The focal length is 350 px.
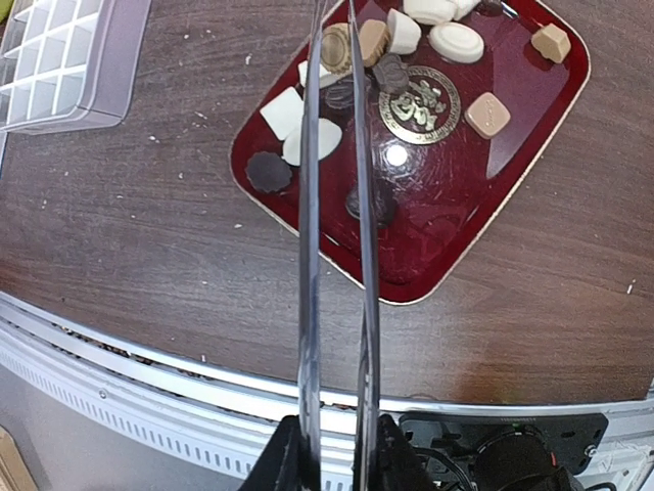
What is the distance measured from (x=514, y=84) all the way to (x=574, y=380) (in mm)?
238

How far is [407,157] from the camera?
22.3cm

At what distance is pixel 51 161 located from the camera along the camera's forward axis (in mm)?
276

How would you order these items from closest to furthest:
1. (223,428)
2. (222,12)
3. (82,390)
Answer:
(222,12) → (223,428) → (82,390)

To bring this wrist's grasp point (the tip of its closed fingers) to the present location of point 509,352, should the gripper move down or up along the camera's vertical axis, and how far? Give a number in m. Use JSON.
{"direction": "down", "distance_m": 0.029}

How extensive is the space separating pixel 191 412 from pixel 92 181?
23.7 centimetres

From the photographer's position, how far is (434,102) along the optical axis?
0.213 meters

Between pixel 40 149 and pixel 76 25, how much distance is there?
0.501ft

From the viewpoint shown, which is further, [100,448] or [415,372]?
[100,448]

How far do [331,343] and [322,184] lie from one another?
0.115m

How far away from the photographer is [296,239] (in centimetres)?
24.5

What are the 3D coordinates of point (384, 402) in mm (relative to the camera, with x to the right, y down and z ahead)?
(41, 126, 252)

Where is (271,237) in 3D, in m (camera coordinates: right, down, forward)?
(-0.044, -0.004, 0.248)

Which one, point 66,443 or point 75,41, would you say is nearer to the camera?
point 75,41

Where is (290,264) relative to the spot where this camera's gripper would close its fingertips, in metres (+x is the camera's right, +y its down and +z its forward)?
(-0.031, -0.039, 0.155)

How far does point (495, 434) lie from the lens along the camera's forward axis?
229 mm

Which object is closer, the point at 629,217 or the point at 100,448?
the point at 629,217

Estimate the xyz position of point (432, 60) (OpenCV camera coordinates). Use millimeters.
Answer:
(69, -125, 210)

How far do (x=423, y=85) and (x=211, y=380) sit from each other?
29.1cm

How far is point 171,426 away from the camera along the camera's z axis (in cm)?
28.7

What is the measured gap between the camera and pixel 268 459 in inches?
2.65

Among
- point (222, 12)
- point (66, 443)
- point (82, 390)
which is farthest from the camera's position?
point (66, 443)

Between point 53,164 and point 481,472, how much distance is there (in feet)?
1.587

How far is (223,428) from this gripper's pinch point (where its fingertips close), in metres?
0.240

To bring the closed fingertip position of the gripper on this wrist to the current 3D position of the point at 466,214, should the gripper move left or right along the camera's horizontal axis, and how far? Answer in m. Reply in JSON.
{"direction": "right", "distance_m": 0.089}

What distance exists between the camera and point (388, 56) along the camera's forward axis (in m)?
0.201

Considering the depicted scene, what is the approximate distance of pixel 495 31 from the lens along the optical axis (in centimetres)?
19.9
